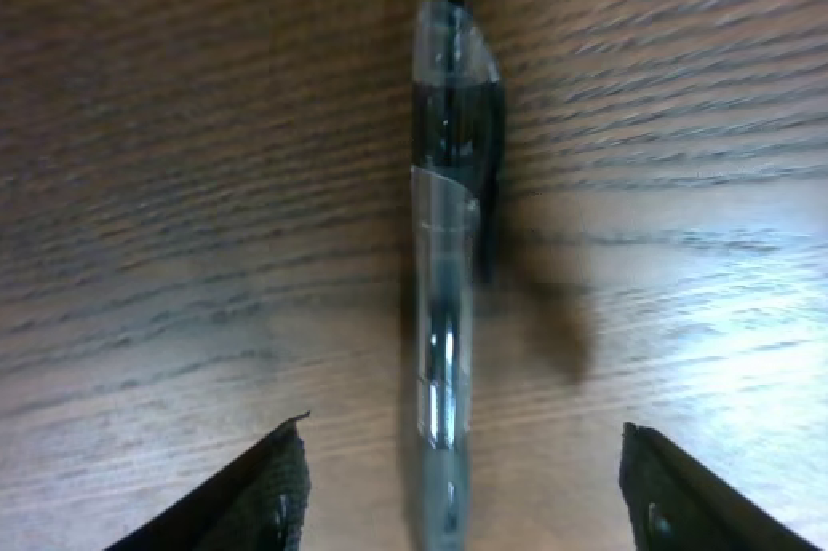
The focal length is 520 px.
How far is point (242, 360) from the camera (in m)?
0.111
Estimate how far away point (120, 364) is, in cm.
11.3
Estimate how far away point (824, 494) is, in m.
0.121
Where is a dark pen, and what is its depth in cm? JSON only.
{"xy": [457, 80], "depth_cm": 8.3}
